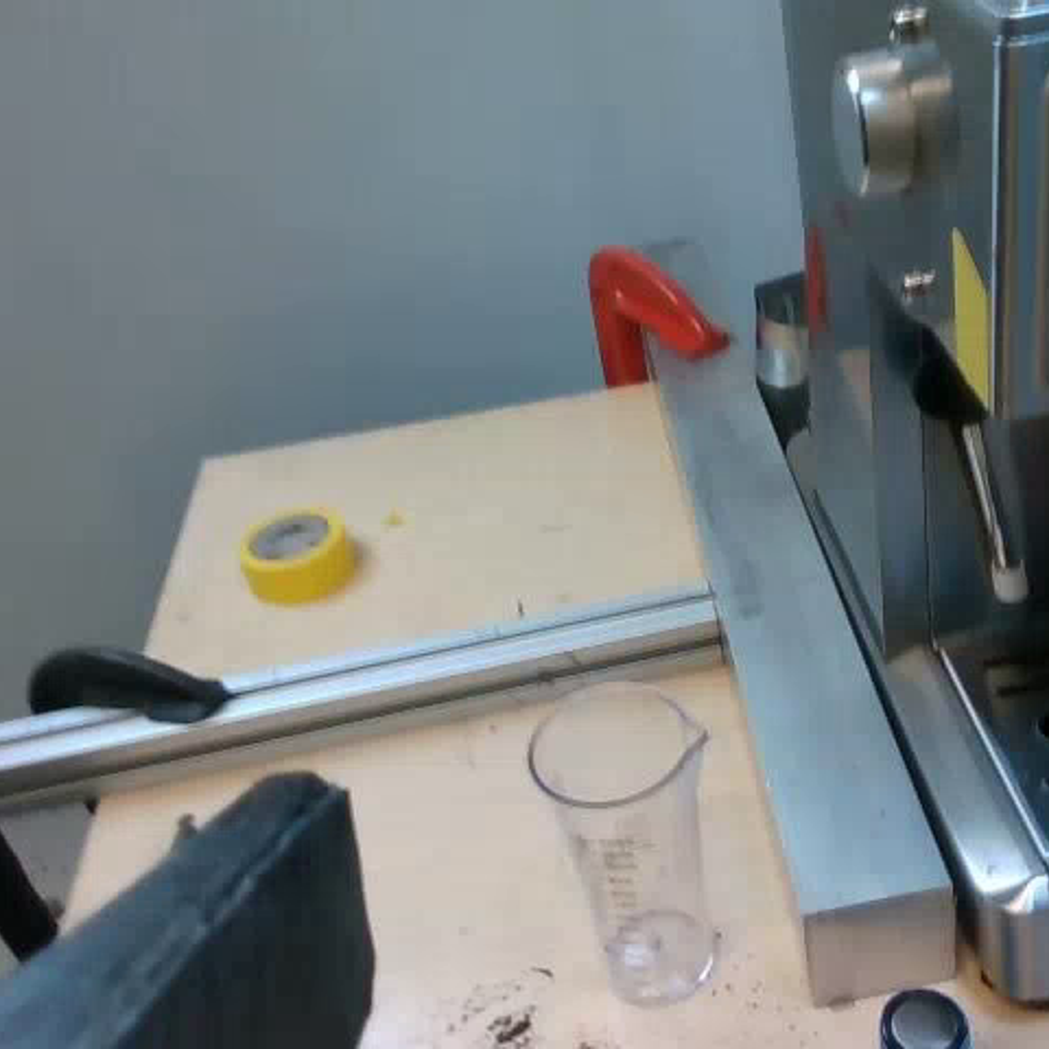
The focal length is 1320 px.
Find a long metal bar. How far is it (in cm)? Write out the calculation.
Location: (62, 755)
Edge pixels: (345, 656), (361, 733)
Apparent size = sqrt((361 - 345)^2 + (733 - 656)^2) = 79 px
True size: about 3.5 cm
Distance from the camera = focal length * true size / apparent size = 1320 * 3.5 / 79 = 58.5 cm
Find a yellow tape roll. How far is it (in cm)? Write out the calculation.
Location: (293, 556)
Edge pixels: (244, 575), (350, 539)
Apparent size = sqrt((350 - 244)^2 + (575 - 539)^2) = 112 px
True size: about 5.6 cm
Distance from the camera = focal length * true size / apparent size = 1320 * 5.6 / 112 = 66.0 cm
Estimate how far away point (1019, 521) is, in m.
0.49
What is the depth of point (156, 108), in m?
0.80
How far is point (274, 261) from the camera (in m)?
0.86
